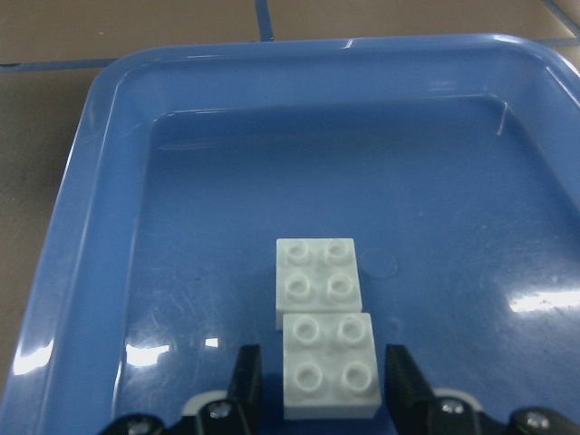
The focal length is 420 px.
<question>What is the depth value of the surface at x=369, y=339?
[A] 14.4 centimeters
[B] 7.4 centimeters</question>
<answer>A</answer>
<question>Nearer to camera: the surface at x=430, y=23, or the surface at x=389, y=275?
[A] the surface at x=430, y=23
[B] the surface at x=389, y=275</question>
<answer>B</answer>
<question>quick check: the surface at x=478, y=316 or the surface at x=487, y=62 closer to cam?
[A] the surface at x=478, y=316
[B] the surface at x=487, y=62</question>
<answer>A</answer>
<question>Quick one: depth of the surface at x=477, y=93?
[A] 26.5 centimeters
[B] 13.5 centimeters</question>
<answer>A</answer>
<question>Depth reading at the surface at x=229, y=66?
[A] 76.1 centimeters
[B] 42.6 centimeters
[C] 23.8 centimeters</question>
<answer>C</answer>
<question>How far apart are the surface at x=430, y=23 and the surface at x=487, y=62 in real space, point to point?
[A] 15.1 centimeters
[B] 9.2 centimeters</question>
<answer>B</answer>
